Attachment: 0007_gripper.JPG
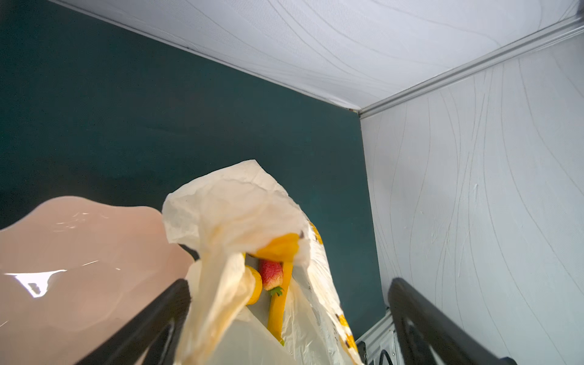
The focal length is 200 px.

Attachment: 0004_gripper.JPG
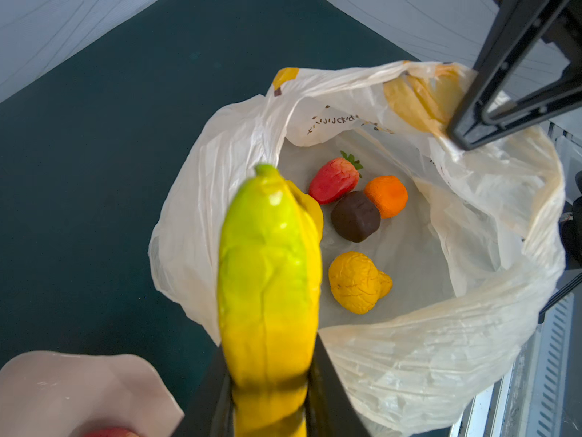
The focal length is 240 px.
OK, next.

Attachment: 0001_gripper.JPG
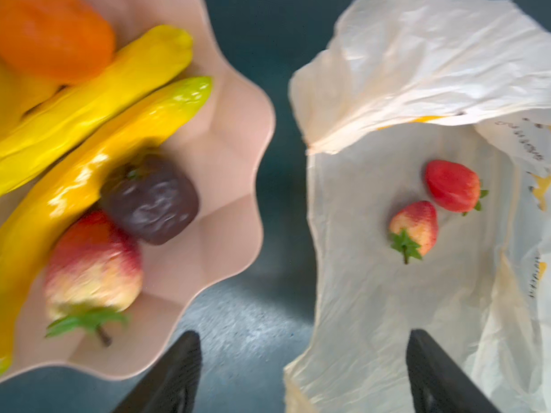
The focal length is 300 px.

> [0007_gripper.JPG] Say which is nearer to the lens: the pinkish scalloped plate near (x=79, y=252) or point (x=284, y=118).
The pinkish scalloped plate near (x=79, y=252) is closer to the camera.
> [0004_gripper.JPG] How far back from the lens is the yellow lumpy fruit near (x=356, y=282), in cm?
I'd estimate 29.7 cm.
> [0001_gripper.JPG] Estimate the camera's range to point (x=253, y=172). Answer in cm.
Roughly 22.9 cm from the viewpoint.
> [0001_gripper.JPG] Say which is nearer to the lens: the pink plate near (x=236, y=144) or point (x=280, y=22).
The pink plate near (x=236, y=144), it seems.
